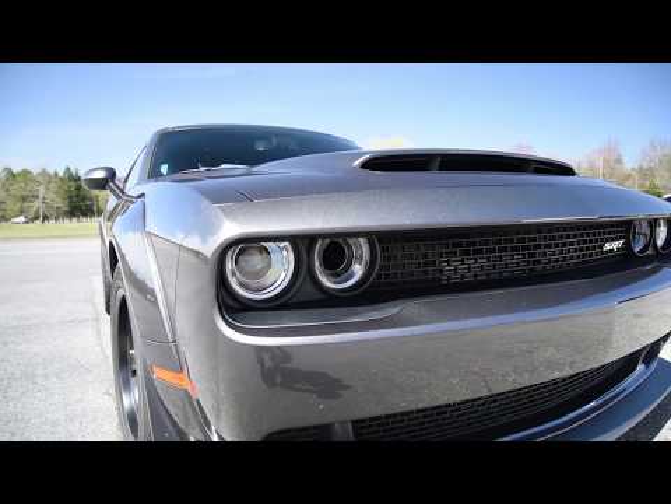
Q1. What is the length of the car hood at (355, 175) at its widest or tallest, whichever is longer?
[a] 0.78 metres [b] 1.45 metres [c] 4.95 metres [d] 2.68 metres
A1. b

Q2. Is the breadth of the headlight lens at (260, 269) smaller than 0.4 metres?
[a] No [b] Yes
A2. b

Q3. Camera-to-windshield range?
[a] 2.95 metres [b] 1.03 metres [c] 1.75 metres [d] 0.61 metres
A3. a

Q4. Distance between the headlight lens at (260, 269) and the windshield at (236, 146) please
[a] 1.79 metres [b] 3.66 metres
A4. a

